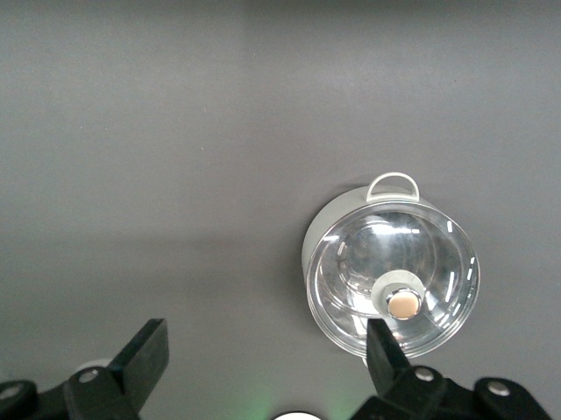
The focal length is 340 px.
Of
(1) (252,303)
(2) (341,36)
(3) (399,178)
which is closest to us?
(2) (341,36)

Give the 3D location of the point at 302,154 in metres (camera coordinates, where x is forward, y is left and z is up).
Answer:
(0.566, -0.033, 0.095)

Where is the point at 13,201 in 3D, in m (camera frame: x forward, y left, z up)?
(0.600, 0.481, 0.017)

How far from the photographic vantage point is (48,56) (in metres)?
0.544

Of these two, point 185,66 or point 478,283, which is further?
point 185,66

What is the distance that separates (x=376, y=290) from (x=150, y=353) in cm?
35.4

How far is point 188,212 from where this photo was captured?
594 mm

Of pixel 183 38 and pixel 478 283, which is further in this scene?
pixel 183 38

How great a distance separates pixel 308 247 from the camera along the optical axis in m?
0.524

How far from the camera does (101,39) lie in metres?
0.536

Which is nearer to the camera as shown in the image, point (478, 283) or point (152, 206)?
point (478, 283)

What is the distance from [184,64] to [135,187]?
8.80 inches

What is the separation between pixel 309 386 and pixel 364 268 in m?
0.281

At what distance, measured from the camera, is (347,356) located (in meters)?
0.648

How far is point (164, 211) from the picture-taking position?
59.5 centimetres

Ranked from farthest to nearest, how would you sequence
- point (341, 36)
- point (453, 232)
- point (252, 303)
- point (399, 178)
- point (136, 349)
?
1. point (252, 303)
2. point (399, 178)
3. point (341, 36)
4. point (453, 232)
5. point (136, 349)

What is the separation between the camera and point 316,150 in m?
0.564

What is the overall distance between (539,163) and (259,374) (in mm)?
629

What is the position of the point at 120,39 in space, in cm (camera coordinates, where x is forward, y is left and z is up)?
(53.5, 25.8, 27.3)

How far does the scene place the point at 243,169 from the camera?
0.574 meters

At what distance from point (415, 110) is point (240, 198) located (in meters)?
0.321

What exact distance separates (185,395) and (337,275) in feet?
1.345

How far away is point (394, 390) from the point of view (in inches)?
3.94
